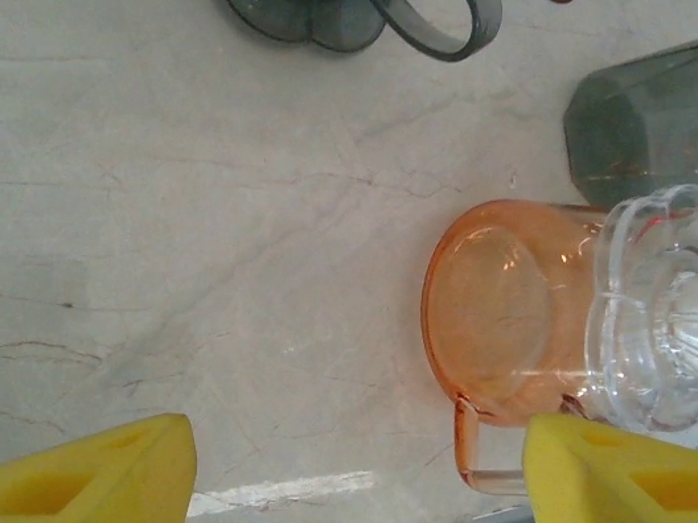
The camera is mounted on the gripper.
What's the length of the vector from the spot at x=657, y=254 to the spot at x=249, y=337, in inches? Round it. 6 in
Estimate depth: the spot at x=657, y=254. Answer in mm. 165 mm
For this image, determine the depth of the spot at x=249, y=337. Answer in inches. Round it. 8 in
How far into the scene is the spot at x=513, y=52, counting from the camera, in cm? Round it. 27 cm
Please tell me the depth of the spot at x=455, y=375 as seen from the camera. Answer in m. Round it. 0.22 m
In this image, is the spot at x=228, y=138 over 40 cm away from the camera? No
